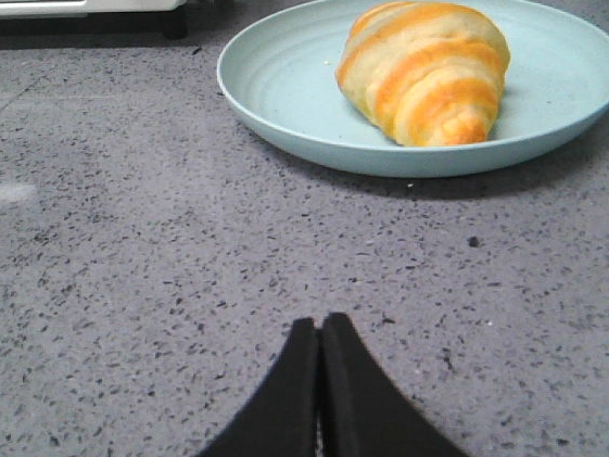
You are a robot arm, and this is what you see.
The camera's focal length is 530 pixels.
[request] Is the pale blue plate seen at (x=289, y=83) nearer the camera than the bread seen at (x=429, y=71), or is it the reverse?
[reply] The bread.
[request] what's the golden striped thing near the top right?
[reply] it looks like a croissant.
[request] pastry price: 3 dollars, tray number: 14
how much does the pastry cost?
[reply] 3 dollars
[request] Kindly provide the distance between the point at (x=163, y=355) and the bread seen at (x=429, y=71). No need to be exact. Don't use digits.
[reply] One hundred fifty-nine millimetres.
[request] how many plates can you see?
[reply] there's just one plate.
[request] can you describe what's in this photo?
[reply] a croissant sits on a pale blue plate on a speckled grey countertop. part of something white with dark feet shows at the top left, and a blurry dark gripper pokes in from the bottom edge.
